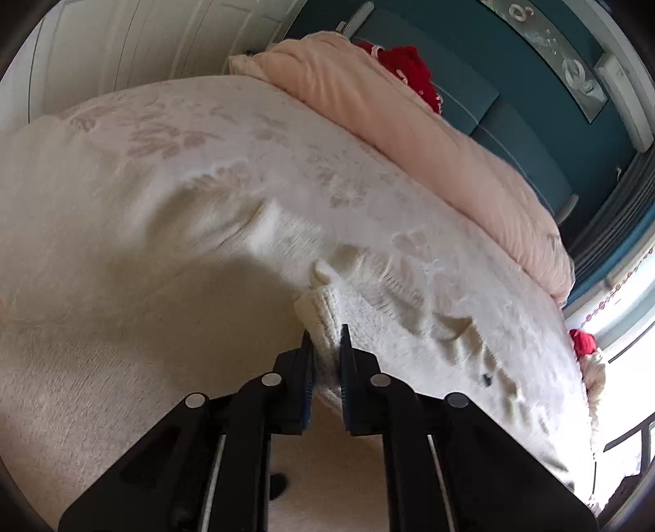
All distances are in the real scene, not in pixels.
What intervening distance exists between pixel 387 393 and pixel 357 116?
2.072 ft

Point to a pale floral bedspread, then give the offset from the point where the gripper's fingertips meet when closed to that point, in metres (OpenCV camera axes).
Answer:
[184,164], offset (-0.145, -0.140, 0.084)

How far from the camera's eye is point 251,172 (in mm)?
261

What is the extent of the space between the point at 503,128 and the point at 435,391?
1655 millimetres

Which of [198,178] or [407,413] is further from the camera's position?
[198,178]

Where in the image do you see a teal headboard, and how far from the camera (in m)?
(512,123), 1.061 m

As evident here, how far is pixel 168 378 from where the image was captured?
4.42 inches

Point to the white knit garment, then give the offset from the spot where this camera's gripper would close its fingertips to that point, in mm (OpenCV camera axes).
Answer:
[409, 323], offset (84, 23, 110)

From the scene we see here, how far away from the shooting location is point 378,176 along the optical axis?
1.484 feet

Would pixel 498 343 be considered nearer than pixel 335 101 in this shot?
Yes

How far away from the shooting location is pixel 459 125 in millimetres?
1164

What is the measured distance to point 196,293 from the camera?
5.96 inches

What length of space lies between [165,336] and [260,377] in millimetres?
91

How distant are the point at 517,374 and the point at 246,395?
438mm

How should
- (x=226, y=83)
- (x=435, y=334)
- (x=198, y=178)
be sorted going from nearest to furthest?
(x=198, y=178) < (x=435, y=334) < (x=226, y=83)

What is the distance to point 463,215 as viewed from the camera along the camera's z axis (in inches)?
25.99

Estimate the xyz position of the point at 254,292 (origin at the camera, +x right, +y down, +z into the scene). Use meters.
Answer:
(-0.051, 0.018, 0.172)

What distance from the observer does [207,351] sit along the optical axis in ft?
0.439

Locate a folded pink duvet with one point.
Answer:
(409,123)

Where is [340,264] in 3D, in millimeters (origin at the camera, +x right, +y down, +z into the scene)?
(13, -3, 243)

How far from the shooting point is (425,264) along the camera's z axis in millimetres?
336
